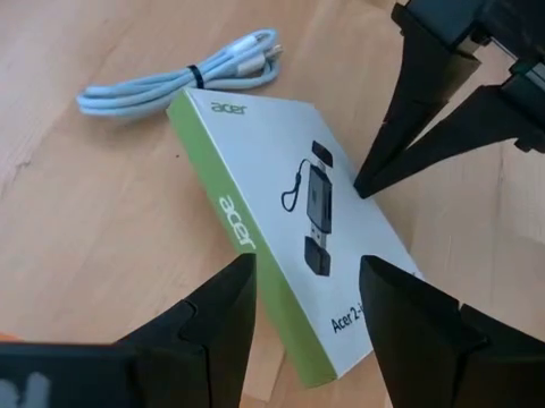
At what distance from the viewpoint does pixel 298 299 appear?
12.9 cm

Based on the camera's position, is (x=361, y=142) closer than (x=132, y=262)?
No

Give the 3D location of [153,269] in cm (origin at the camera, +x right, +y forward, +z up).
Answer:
(-5.2, 15.8, -2.8)

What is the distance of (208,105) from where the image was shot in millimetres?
153

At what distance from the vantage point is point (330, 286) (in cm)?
14.3

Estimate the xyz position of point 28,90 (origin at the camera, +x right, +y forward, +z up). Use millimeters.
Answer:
(-122, 180, 57)

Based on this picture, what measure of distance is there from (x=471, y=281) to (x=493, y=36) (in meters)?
0.116

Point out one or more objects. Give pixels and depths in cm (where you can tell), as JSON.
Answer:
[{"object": "white card-reader box", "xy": [290, 243], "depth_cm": 14.2}, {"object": "coiled pale cable", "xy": [183, 82]}]

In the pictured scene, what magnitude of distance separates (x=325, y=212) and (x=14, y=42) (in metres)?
0.184

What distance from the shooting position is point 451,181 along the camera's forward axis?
0.211 metres

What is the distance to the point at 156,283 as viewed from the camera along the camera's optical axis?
0.156 metres

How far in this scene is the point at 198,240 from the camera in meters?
0.167

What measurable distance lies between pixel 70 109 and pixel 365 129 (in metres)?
0.158

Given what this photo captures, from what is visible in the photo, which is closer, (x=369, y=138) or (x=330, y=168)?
(x=330, y=168)

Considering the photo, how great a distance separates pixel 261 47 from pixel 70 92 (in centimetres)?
10.3

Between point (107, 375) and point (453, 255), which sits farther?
point (453, 255)

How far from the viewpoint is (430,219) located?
0.198m

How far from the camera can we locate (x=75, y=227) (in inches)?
6.22
